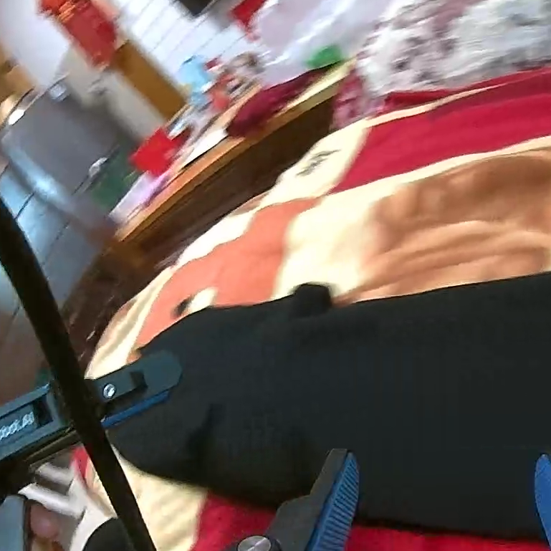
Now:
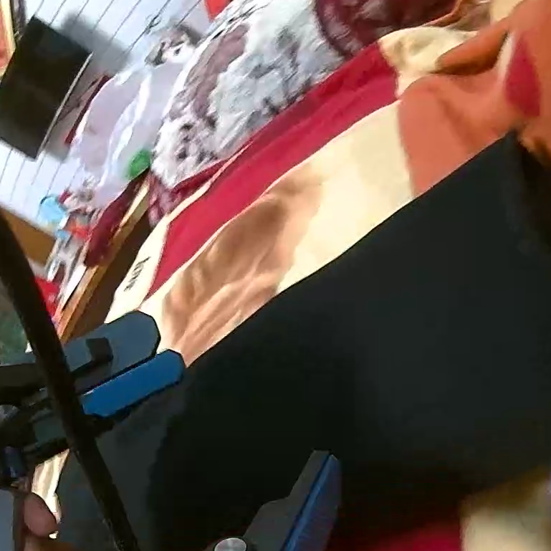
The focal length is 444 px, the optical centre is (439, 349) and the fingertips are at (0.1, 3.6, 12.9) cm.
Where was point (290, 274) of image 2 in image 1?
out of view
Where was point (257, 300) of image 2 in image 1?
[520, 258]
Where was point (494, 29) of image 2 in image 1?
out of view
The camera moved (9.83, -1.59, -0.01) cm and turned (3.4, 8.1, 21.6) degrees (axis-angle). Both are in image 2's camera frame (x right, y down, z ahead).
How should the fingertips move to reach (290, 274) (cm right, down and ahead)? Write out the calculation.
In image 1: out of view, so can't triangulate
Depth by eye ≈ 23.1 cm
Right of the camera ≈ -8.1 cm
Down from the camera ≈ -4.1 cm
From the fingertips = (right, down, depth) - fingertips = (-8.1, -4.1, 23.1) - (0.1, 3.6, 12.9) = (-8.2, -7.7, 10.2) cm
Between the fingers? no
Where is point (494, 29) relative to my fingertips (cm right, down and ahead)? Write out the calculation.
In image 1: out of view, so can't triangulate
Depth by eye ≈ 17.8 cm
Right of the camera ≈ 2.8 cm
Down from the camera ≈ -16.0 cm
From the fingertips = (right, down, depth) - fingertips = (2.8, -16.0, 17.8) - (0.1, 3.6, 12.9) = (2.7, -19.6, 4.9) cm
Between the fingers? no
